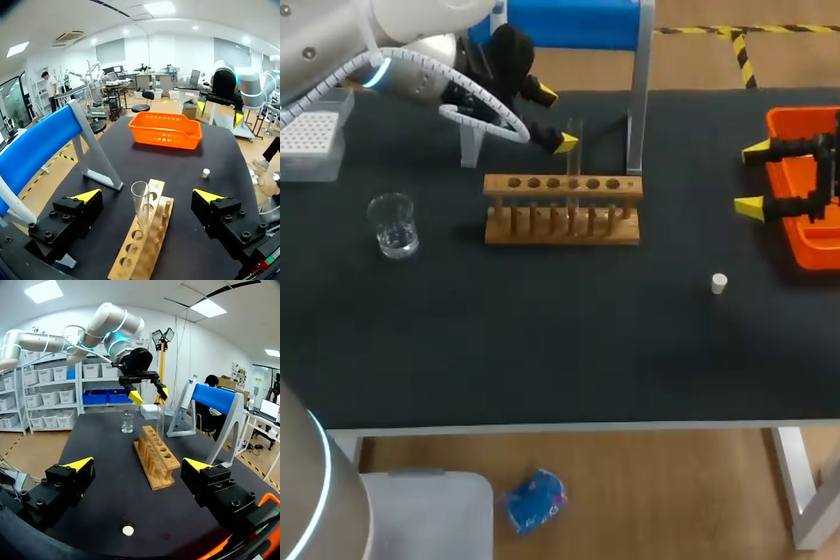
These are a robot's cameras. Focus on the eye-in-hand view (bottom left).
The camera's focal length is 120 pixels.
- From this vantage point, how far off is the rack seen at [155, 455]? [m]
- Depth: 0.341 m.
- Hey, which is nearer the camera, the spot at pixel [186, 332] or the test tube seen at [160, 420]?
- It's the test tube seen at [160, 420].
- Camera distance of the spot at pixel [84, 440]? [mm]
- The camera is 518 mm from the spot at pixel [84, 440].
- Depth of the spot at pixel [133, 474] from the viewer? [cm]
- Looks like 35.2 cm.
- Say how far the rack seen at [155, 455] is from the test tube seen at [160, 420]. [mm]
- Straight line: 101 mm.
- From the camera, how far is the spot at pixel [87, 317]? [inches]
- I'd estimate 66.3 in.
